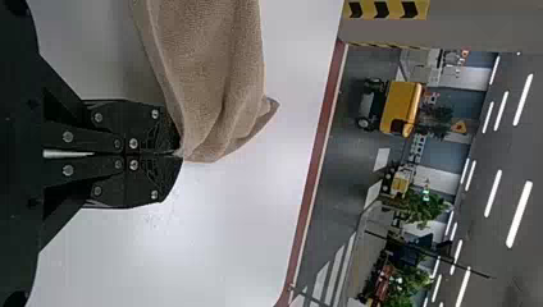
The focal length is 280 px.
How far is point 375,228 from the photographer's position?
839.5 cm

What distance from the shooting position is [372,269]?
10384 millimetres

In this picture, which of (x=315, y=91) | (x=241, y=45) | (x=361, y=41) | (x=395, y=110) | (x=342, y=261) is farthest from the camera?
(x=342, y=261)

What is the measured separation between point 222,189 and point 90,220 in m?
0.170

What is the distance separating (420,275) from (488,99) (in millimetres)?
7853

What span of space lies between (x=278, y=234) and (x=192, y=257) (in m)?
0.249

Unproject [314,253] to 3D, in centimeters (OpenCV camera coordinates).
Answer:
(54.4, 143.0, 389.8)

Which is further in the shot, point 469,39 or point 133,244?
point 469,39

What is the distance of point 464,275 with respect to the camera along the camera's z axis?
25.207 feet

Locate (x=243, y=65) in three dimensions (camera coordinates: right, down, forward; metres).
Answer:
(-0.033, -0.089, 0.286)

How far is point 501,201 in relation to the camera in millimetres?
6506

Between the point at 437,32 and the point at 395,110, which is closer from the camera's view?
the point at 437,32

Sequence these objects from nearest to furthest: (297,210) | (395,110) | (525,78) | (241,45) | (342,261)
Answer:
(241,45)
(297,210)
(395,110)
(342,261)
(525,78)

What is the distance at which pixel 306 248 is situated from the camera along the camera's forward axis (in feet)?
11.596

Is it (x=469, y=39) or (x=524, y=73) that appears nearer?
(x=469, y=39)

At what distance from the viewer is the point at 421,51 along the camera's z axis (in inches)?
245.54

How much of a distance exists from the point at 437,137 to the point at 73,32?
14.970 meters

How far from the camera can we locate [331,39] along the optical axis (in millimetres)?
581

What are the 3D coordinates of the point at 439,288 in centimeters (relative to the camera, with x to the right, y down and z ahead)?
(637.7, 529.8, 1069.5)

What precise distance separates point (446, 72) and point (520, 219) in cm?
872.3

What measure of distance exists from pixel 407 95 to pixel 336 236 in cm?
255.6

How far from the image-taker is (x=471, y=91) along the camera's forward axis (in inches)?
472.50

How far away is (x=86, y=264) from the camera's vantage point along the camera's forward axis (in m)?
0.243
